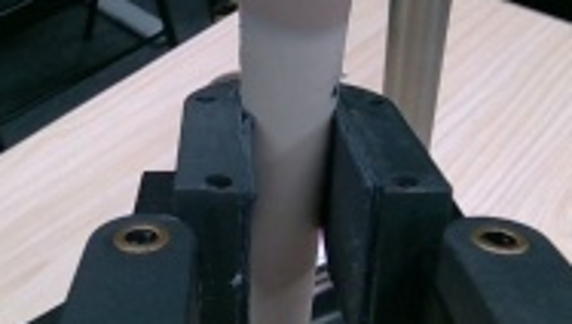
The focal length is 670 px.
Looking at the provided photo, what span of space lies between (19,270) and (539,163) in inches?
13.89

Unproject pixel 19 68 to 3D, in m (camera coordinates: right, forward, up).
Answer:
(-0.662, 1.604, 0.232)

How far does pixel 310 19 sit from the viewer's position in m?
0.087

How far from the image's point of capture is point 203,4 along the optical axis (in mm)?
1824

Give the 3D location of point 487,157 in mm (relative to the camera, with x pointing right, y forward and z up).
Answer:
(140, 473, 4)

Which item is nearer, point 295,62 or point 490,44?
point 295,62

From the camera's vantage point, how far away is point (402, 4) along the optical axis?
200 mm

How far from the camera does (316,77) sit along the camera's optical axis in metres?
0.092

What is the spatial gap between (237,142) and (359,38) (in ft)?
1.661

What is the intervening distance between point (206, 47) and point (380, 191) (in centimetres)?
51.7

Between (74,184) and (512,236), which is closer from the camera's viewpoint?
(512,236)

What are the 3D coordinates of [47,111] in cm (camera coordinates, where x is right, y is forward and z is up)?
(-54.6, 148.2, 11.6)

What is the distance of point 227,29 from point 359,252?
21.07 inches

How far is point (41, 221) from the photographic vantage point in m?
0.440

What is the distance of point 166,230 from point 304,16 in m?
0.033

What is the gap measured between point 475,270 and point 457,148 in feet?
1.377

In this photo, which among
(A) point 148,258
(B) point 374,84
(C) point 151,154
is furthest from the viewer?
(B) point 374,84

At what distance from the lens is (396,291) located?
0.086 m

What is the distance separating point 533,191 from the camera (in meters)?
0.449

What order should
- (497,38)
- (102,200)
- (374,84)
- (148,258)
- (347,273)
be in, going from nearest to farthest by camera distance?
(148,258), (347,273), (102,200), (374,84), (497,38)

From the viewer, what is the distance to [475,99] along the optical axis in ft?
1.700

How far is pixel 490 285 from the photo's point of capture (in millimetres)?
69
